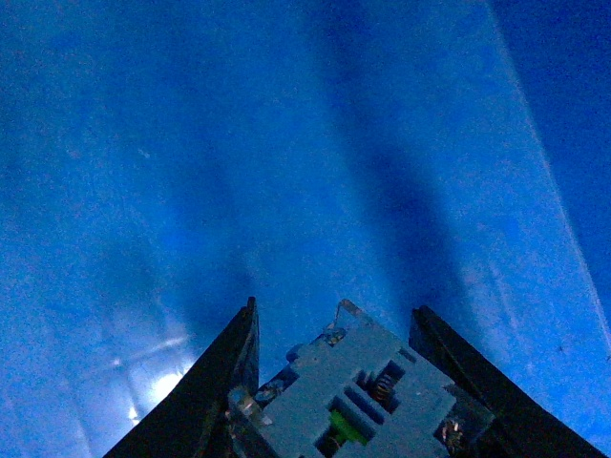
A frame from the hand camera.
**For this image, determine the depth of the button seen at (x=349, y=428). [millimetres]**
It's roughly 68 mm from the lens.

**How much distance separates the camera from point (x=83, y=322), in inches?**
Roughly 6.0 in.

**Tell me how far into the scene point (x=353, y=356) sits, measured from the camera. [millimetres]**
The depth is 77 mm.

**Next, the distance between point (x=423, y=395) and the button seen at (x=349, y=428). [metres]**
Somewhere around 0.015 m.

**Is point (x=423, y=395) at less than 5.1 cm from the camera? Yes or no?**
no

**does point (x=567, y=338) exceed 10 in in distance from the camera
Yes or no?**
no

